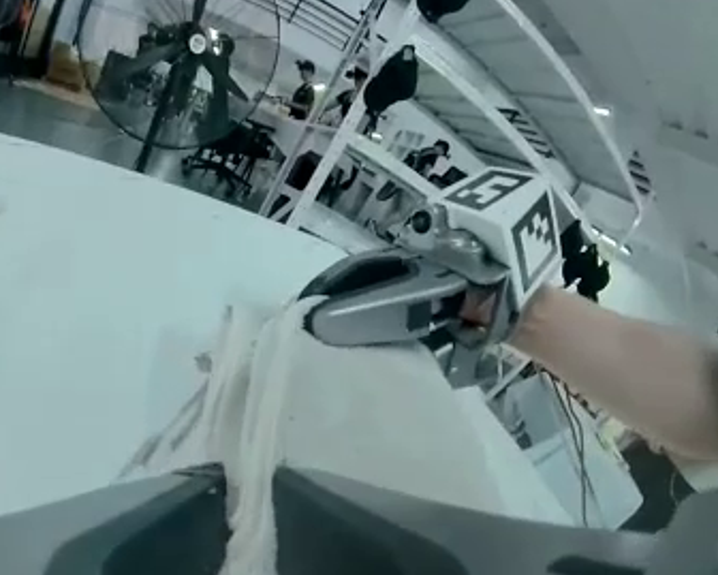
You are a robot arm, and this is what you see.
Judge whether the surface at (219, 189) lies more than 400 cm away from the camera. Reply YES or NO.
NO

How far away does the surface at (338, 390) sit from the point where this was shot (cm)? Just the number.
15.1

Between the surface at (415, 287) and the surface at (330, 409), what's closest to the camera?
surface at (330, 409)

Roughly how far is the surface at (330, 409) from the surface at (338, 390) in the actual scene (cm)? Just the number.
1.2

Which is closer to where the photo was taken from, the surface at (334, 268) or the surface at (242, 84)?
surface at (334, 268)

